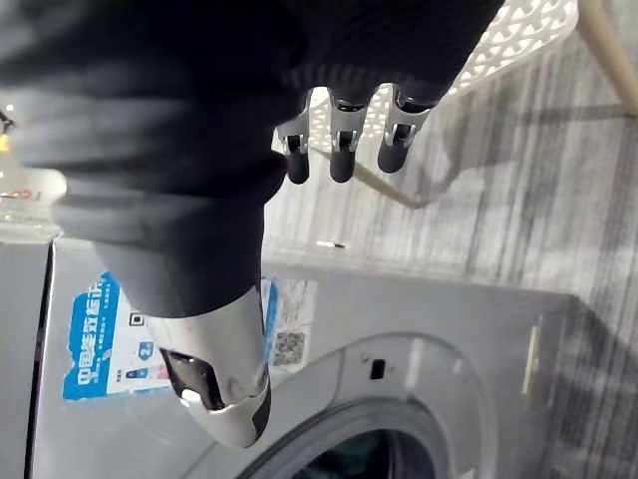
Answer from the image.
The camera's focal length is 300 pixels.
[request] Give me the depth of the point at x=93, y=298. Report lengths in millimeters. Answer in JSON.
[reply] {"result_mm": 138}
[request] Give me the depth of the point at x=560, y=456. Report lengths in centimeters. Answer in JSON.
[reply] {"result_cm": 46.9}
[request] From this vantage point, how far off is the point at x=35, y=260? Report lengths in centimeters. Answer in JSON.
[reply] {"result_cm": 12.7}
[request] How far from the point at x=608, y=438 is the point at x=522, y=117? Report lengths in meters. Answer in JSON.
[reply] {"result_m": 0.543}
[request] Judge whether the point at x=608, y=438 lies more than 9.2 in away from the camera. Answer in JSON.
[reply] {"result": true}
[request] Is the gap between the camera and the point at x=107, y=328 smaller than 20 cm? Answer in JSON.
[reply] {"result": true}
